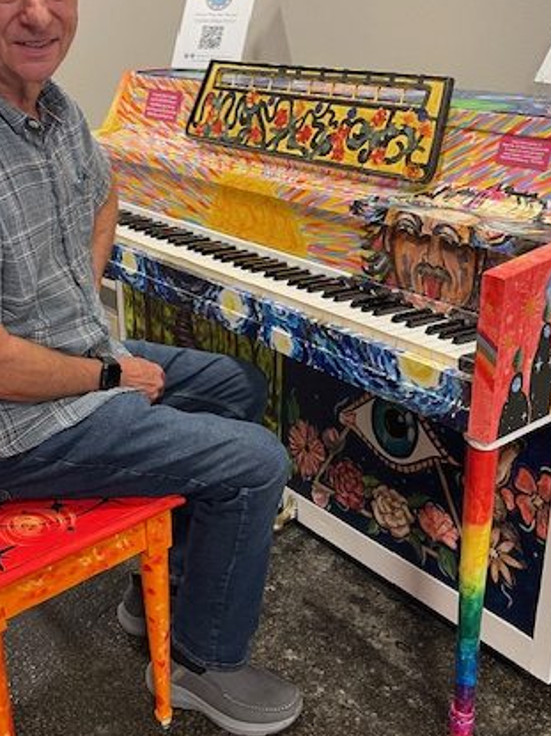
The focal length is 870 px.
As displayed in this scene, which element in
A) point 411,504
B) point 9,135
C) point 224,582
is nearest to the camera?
point 9,135

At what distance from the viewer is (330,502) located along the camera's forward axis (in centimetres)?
216

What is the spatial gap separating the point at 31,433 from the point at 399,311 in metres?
0.63

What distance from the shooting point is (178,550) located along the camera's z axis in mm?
1787

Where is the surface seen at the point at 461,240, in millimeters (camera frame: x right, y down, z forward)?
(302, -208, 1417)

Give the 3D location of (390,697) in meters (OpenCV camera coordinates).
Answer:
(0.22, 0.63, 1.76)

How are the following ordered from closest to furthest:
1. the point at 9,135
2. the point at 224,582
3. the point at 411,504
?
the point at 9,135, the point at 224,582, the point at 411,504

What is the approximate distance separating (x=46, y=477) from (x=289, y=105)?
0.94m

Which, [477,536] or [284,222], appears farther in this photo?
[284,222]

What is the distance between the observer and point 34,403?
1364 mm

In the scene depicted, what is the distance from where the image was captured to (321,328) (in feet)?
4.82

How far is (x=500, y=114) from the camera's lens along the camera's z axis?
60.5 inches

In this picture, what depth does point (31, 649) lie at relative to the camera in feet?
6.14

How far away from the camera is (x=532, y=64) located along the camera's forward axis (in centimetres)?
188

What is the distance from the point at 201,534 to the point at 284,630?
52 cm

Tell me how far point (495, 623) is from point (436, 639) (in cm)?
16

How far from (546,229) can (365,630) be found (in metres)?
0.99

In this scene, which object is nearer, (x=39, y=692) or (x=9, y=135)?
(x=9, y=135)

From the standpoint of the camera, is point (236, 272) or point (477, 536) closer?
point (477, 536)

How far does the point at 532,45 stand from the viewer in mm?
1865

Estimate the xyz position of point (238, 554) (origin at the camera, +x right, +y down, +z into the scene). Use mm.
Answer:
(-63, 311, 1503)

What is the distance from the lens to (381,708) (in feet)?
5.68

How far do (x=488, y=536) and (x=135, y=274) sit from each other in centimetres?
92
